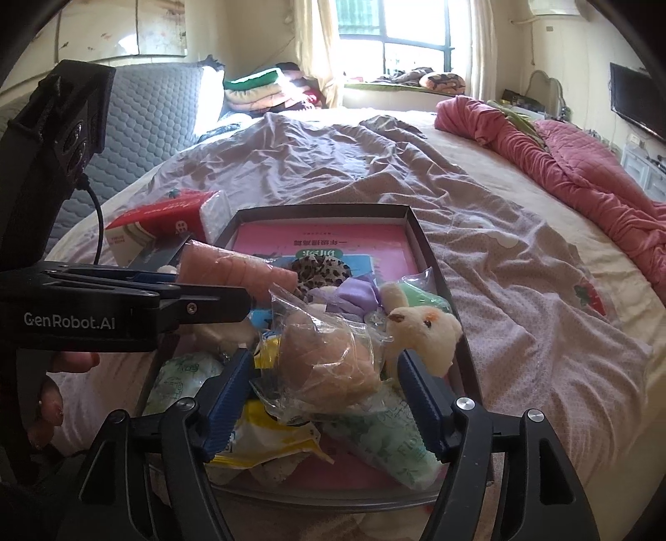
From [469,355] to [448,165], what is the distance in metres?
0.49

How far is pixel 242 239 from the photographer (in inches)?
11.92

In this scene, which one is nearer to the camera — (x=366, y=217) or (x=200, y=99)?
(x=366, y=217)

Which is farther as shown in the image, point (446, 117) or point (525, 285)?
point (446, 117)

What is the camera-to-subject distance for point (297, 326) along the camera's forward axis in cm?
11.9

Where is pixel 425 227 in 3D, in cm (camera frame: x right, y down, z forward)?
(12.7, -7.6, 31.4)

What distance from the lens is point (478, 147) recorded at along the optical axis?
2.341ft

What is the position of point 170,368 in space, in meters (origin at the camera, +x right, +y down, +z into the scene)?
(-0.109, 0.057, 0.147)

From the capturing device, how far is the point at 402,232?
0.992 feet

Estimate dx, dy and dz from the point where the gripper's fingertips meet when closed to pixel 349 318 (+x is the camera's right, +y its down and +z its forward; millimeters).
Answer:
(11, -17, 15)

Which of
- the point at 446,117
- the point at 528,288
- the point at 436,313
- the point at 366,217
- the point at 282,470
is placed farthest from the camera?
the point at 446,117

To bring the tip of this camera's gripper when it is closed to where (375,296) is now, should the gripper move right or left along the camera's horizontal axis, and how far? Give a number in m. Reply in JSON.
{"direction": "right", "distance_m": 0.029}

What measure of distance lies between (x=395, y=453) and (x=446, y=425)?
0.06 metres

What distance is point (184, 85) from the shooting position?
0.94 m

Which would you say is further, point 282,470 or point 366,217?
point 366,217

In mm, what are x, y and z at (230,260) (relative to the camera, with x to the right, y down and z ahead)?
(-65, -16, 162)

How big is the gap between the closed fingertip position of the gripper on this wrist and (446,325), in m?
0.07

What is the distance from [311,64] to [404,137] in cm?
217.0

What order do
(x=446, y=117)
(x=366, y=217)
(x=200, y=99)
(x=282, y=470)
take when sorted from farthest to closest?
(x=200, y=99)
(x=446, y=117)
(x=366, y=217)
(x=282, y=470)

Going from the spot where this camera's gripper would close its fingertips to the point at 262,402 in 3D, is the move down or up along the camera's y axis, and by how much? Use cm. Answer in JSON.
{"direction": "down", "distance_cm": 2.2}

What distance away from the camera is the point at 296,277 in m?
0.20

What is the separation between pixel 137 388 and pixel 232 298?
156mm

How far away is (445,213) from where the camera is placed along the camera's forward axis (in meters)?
0.34

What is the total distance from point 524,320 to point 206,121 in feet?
5.56

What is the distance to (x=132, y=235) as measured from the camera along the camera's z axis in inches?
9.67

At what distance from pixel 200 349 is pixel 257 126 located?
0.71 m

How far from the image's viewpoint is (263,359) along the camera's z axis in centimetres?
13.9
